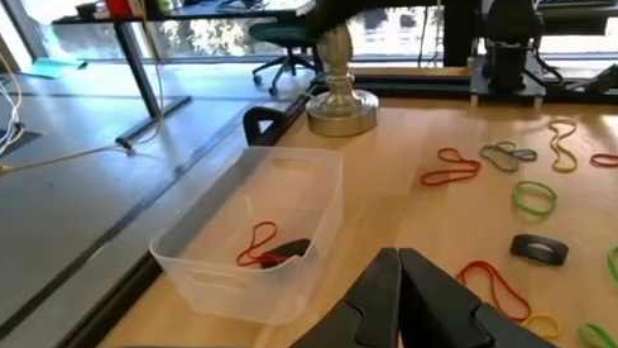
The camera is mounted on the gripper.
the spot at pixel x=314, y=134 vs the spot at pixel x=3, y=157 nearer:
The spot at pixel x=314, y=134
point-to-point distance the spot at pixel x=3, y=157–the spot at pixel x=267, y=343:
3.3 m
the spot at pixel x=408, y=20 vs the spot at pixel x=267, y=343 farther:
The spot at pixel x=408, y=20
depth to the spot at pixel x=94, y=248:
2.0 m
sensor-to-spot at pixel x=522, y=14 distance:
0.6 m
measured depth of the spot at pixel x=30, y=43:
4.4 m
